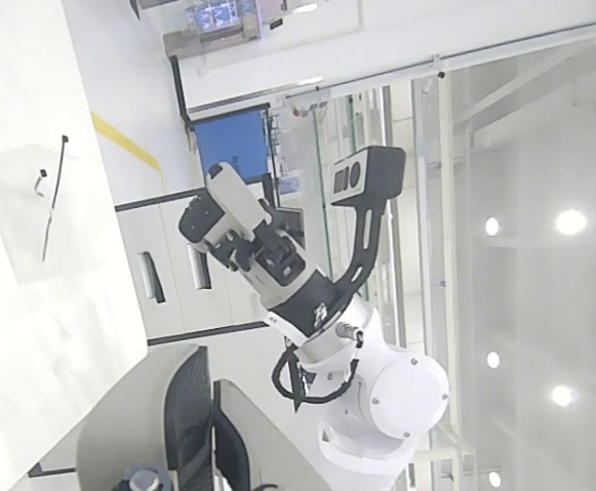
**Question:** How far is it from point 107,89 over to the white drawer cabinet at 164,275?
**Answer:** The segment joining point 107,89 and the white drawer cabinet at 164,275 has a length of 176 centimeters.

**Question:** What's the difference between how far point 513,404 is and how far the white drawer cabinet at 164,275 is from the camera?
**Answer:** With the white drawer cabinet at 164,275 set to zero depth, point 513,404 sits at 315 centimeters.

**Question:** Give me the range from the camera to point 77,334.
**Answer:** In camera coordinates, point 77,334 has a depth of 40 centimeters.

